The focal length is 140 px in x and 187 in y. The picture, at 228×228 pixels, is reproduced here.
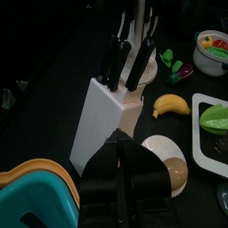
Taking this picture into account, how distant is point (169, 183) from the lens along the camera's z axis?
0.233 feet

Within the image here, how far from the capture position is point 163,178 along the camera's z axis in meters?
0.072

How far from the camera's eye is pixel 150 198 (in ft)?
0.231

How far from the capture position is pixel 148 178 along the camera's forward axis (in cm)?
7.2

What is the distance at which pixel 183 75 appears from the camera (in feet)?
1.252

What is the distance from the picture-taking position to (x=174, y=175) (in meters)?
0.235

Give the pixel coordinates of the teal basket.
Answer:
(36, 191)
